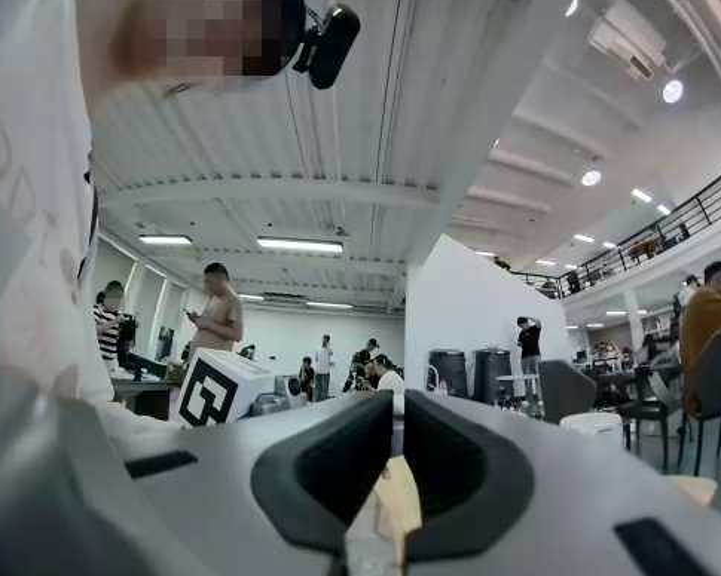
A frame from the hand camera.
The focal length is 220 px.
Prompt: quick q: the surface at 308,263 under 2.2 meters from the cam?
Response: No

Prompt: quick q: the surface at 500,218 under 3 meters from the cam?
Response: No

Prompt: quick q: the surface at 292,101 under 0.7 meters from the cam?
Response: No

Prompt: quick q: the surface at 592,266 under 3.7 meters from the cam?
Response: No

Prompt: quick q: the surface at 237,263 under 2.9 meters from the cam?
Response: No

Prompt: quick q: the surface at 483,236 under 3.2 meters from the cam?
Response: No

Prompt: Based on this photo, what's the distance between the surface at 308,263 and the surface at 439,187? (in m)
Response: My estimate is 2.6 meters.

